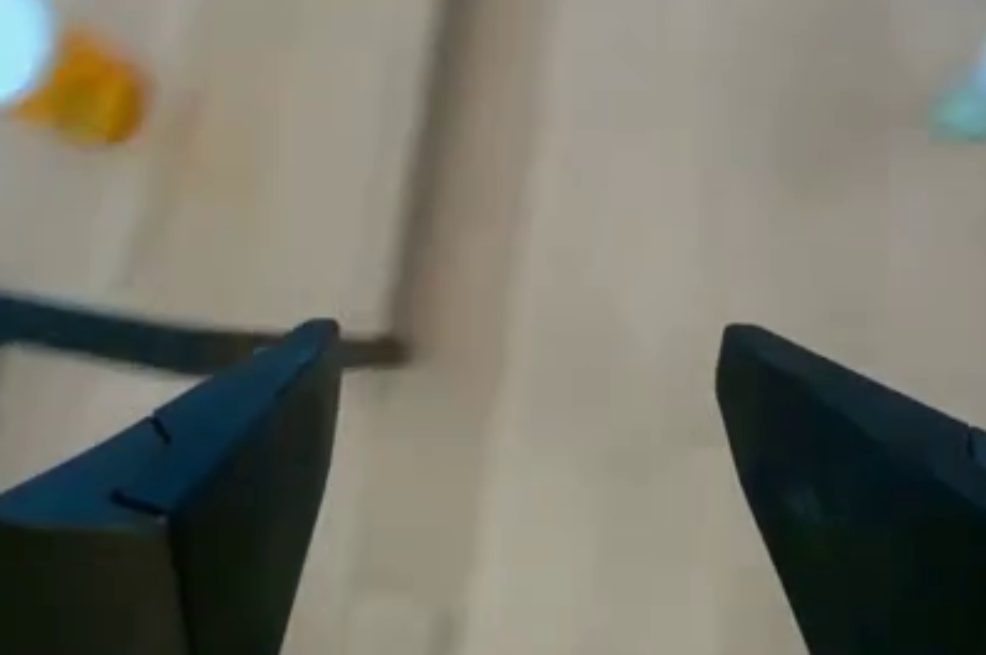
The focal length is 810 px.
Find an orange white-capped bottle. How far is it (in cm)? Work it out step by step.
Location: (18, 65)
Endpoints: (22, 121), (54, 14)
Apparent span = √((54 - 22)² + (121 - 14)²) = 112 px
Real span ≈ 4.0 cm
Distance = focal length · real span / apparent span = 810 · 4.0 / 112 = 28.9 cm
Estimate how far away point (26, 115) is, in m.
0.287
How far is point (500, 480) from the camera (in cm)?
32.3
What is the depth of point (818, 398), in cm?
8.0
